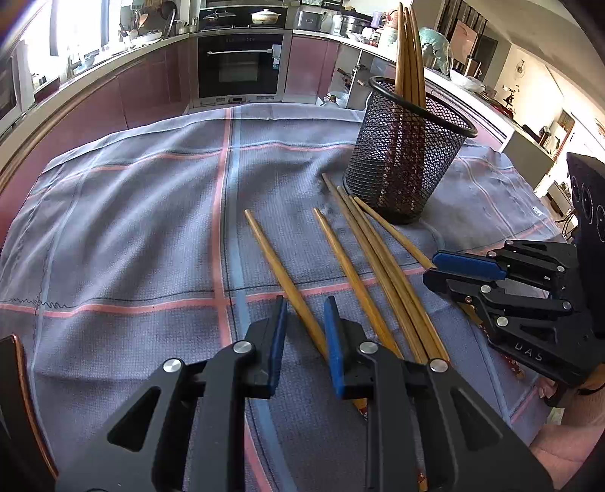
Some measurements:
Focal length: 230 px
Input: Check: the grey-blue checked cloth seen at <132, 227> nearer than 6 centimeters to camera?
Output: Nope
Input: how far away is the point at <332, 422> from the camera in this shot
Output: 9.3 centimeters
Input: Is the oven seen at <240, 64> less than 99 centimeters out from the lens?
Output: Nope
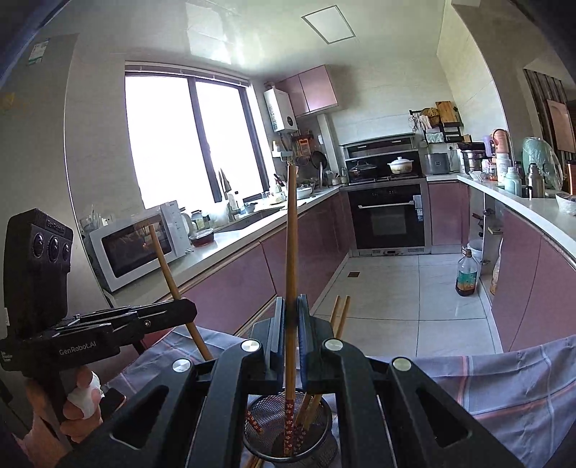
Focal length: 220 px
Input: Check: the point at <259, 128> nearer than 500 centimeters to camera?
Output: Yep
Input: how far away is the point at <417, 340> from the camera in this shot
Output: 109.0 centimeters
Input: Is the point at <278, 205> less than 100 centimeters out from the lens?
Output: Nope
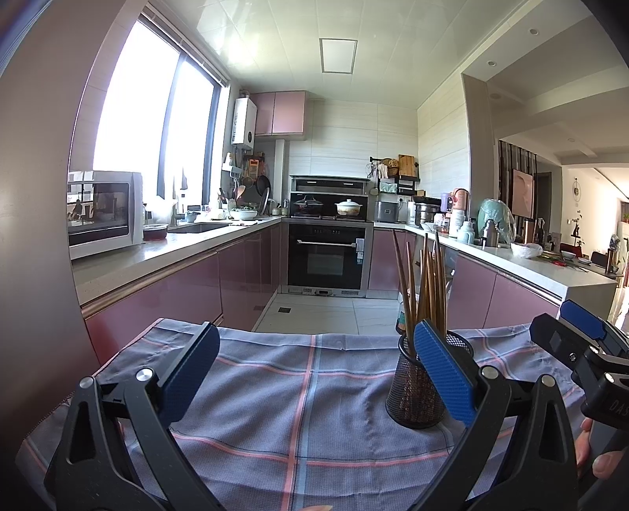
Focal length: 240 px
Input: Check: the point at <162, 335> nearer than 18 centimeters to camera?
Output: Nope
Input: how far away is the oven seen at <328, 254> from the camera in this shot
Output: 242.8 centimeters
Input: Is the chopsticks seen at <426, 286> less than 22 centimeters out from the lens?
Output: Nope
